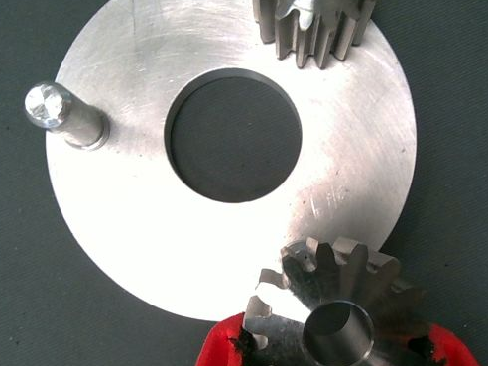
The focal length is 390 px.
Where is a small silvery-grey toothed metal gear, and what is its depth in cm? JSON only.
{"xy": [331, 321], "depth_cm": 8.4}
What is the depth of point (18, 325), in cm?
14.1
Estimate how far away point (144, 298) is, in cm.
13.7
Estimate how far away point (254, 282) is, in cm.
13.7
